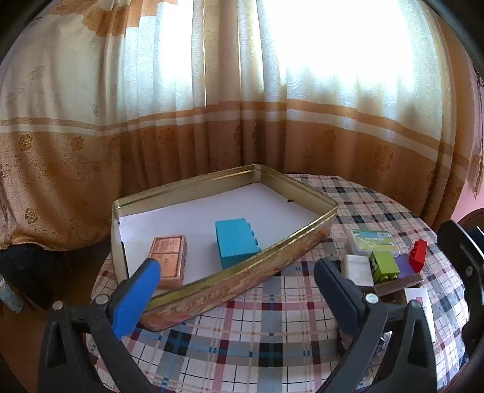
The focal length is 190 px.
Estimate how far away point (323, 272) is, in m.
0.091
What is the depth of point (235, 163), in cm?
65.9
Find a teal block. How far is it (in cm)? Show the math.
Pixel: (236, 240)
Opposite edges: (217, 246), (253, 232)
Span in pixels = sqrt((253 - 217)^2 + (246 - 232)^2) = 39 px
True span: about 4.4 cm
Distance from the camera = focal length * true span / span in pixels = 190 * 4.4 / 39 = 21.4 cm
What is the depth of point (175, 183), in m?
0.296
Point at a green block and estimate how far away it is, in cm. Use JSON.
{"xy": [385, 269], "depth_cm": 15.1}
